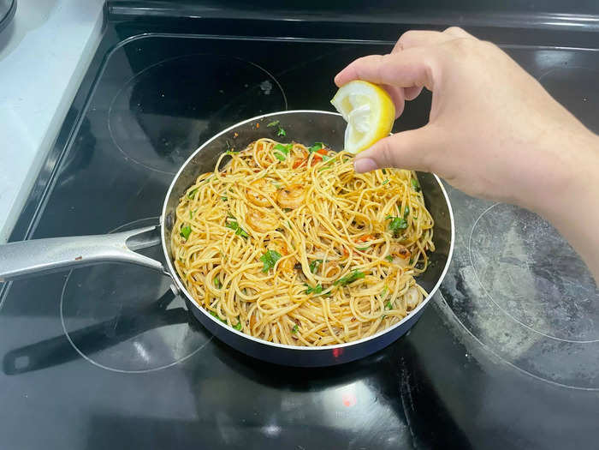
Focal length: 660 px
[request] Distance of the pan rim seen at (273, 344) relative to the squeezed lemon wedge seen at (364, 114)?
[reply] 19.8cm
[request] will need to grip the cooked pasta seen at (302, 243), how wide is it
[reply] 24.2cm
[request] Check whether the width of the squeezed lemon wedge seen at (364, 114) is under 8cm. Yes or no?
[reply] yes
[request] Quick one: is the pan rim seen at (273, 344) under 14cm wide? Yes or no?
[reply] no
